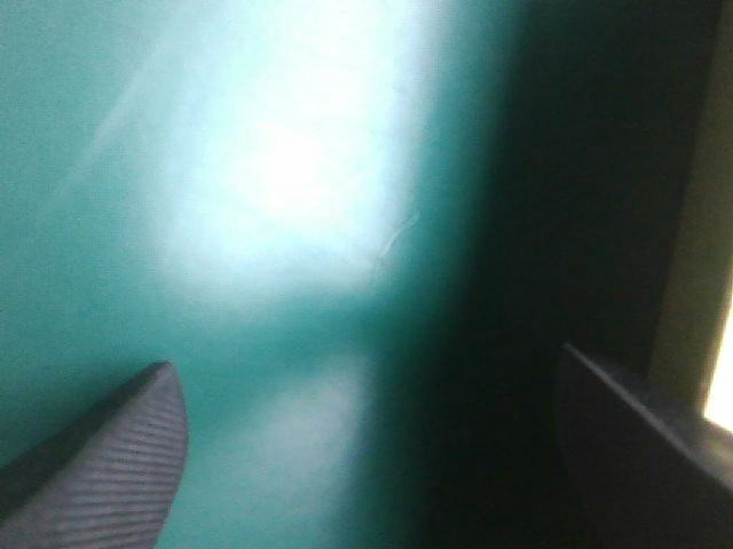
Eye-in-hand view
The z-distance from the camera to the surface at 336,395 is 0.144 m.
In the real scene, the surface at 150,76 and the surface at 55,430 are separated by 0.077 m, point to point.
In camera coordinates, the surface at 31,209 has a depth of 0.115 m.
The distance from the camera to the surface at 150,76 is 0.121 m.
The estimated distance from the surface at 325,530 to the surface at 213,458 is 0.037 m.
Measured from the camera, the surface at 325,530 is 0.146 m away.
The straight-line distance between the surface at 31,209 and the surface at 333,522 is 0.103 m.
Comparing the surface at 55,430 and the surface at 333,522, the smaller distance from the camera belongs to the surface at 55,430.
